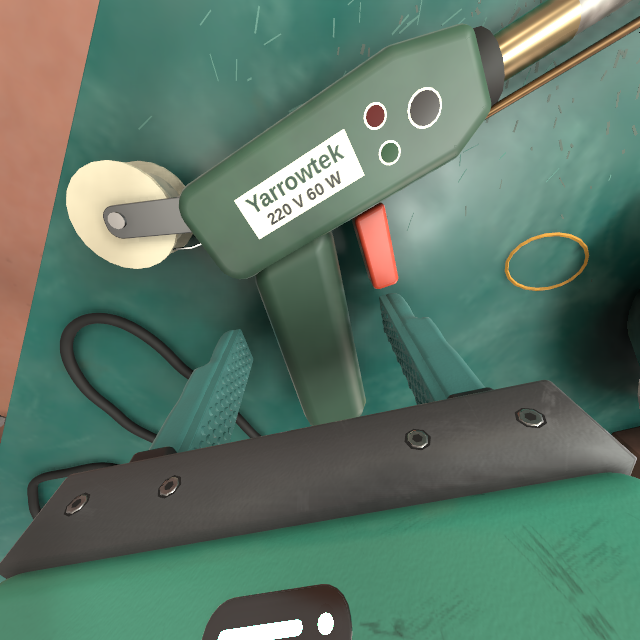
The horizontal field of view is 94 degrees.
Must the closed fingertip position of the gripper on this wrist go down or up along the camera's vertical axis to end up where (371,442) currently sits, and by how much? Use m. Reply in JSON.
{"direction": "down", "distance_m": 0.019}

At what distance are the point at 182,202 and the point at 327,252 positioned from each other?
57 mm

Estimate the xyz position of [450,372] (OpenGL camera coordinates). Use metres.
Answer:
(0.038, -0.015, -0.087)

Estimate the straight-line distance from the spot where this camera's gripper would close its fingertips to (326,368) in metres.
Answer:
0.02

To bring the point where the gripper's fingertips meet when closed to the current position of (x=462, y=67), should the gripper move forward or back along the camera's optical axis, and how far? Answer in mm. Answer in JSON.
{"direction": "back", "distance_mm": 60}

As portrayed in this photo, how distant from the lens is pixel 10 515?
247 millimetres

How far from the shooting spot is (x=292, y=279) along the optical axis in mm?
123

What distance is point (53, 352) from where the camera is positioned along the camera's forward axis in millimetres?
176

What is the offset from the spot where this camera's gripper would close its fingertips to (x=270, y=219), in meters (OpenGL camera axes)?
(-0.015, 0.042, 0.042)

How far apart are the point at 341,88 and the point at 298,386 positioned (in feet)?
0.41

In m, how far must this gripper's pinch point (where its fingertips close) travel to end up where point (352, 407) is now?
0.05

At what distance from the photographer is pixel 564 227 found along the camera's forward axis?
0.500ft

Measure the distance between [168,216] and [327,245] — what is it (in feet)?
0.20

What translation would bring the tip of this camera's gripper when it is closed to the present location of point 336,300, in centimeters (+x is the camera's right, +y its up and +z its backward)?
(1.1, 1.3, 2.2)

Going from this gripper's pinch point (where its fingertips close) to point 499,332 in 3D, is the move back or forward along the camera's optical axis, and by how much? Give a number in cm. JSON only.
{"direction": "forward", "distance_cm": 2.8}

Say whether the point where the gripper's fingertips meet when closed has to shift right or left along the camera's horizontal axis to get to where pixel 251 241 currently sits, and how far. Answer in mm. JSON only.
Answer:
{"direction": "left", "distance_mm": 23}

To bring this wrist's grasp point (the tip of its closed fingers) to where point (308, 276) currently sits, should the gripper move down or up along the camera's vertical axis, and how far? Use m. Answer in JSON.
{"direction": "up", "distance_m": 0.023}

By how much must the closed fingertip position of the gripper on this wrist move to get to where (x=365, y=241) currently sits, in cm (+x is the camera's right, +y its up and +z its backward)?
(2.3, 3.8, 2.5)

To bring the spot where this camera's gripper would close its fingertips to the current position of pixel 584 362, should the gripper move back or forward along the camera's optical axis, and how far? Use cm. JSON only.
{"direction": "forward", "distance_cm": 4.1}

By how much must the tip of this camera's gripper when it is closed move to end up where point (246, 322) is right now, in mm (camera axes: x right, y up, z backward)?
(-39, 3, -19)
